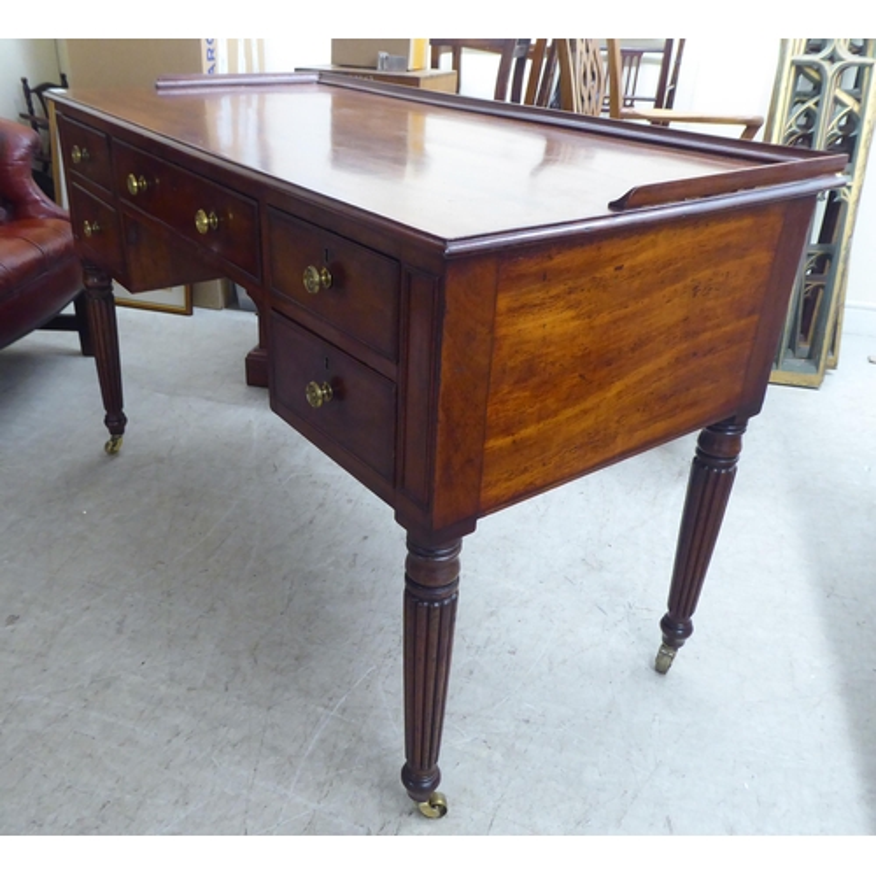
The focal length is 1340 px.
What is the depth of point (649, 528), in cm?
331.1
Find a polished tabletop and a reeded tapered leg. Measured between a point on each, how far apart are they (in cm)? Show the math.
Polished tabletop: pixel (409, 155), depth ≈ 240.0 cm
Reeded tapered leg: pixel (426, 663), depth ≈ 225.2 cm
Offset across the image ≈ 88.6 cm
Depth offset = 240.0 - 225.2 = 14.8 cm
Total distance = √(offset across the image² + depth offset²) = √(88.6² + 14.8²) = 89.8 cm
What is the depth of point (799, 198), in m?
2.276
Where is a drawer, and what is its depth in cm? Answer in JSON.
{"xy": [346, 403], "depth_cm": 219.0}
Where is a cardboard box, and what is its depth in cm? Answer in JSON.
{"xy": [379, 46], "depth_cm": 441.6}
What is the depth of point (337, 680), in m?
2.726
